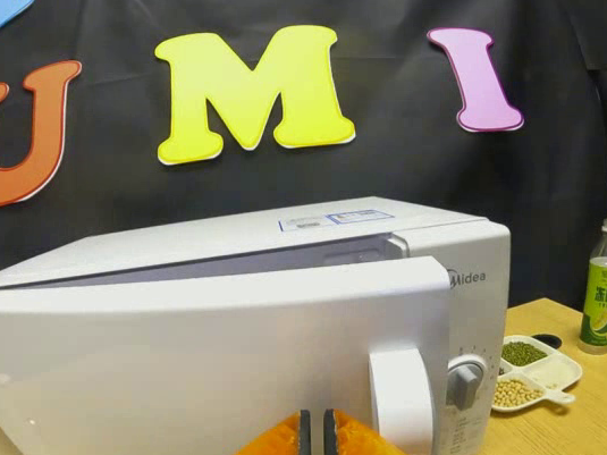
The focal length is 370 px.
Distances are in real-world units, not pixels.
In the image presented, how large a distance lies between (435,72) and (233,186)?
0.478 meters

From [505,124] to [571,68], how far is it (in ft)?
0.943

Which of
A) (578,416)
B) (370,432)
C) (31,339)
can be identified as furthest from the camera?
(578,416)

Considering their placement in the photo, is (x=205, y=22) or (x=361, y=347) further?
(x=205, y=22)

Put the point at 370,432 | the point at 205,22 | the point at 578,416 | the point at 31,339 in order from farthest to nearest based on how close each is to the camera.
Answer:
the point at 205,22, the point at 578,416, the point at 31,339, the point at 370,432

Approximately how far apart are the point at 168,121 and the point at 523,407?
2.267ft

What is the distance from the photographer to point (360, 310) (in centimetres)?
13.4

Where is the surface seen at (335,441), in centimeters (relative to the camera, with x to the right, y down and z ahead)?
(1.0, 8.3, 10.3)

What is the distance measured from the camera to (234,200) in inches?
23.90

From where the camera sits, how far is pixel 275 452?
98mm

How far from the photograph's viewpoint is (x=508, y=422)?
0.274 m

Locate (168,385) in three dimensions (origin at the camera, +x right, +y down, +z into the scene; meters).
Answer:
(-0.059, 0.075, 0.134)

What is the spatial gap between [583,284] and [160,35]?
107.6 cm

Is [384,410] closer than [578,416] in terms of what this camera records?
Yes

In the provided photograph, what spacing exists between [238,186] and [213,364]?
0.502 m

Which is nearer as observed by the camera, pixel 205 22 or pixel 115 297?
pixel 115 297

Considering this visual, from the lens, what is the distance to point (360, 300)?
0.134 meters

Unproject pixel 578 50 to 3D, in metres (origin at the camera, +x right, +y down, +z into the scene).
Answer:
(0.660, -0.528, 0.602)

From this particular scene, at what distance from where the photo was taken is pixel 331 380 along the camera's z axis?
0.137 meters

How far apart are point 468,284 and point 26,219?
65.6cm

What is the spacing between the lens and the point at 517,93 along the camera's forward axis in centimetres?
64.8

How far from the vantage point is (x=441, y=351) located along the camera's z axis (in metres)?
0.139

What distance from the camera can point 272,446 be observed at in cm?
10.3
